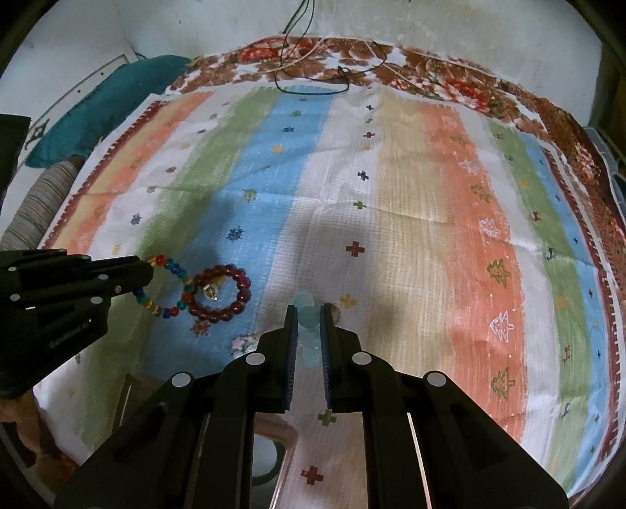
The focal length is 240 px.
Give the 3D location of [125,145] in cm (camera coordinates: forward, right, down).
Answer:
(44.0, -49.1, -29.1)

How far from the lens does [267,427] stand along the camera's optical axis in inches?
6.77

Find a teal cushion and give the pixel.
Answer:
(106,106)

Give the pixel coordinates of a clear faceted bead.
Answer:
(210, 290)

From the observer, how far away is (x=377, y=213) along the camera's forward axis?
279mm

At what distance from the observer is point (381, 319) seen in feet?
0.717

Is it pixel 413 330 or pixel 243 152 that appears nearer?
pixel 413 330

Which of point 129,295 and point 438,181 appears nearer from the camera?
point 129,295

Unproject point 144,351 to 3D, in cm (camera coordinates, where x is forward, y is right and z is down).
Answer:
(20.2, -18.5, 10.5)

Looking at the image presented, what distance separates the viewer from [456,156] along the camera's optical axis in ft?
1.134

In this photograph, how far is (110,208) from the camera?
31.8 cm

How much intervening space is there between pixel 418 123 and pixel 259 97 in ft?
1.186

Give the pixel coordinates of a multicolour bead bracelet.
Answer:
(168, 287)

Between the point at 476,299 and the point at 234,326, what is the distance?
0.262 meters

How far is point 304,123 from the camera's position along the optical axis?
0.395m

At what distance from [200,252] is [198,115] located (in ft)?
1.315

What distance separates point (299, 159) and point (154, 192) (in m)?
0.244

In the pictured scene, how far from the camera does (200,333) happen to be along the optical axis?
0.722ft

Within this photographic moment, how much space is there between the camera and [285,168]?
0.328 metres
